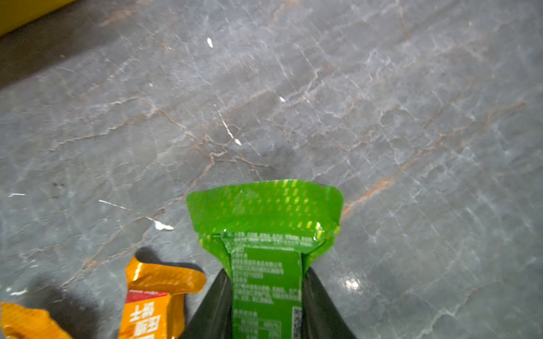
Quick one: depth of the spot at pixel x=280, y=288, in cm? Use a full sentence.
The spot at pixel x=280, y=288 has a depth from the camera of 7.8 cm.

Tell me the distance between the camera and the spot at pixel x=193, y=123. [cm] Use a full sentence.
The z-distance from the camera to the spot at pixel x=193, y=123 is 15.8 cm.

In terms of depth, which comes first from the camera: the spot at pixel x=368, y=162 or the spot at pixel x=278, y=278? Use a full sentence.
Of the spot at pixel x=368, y=162 and the spot at pixel x=278, y=278, the camera is closer to the spot at pixel x=278, y=278.

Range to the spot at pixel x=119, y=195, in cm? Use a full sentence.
Seen from the camera, the spot at pixel x=119, y=195 lies at a depth of 15.4 cm.

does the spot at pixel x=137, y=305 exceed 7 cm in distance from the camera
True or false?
true

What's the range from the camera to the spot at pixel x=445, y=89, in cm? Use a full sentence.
The spot at pixel x=445, y=89 lies at roughly 14.5 cm from the camera.

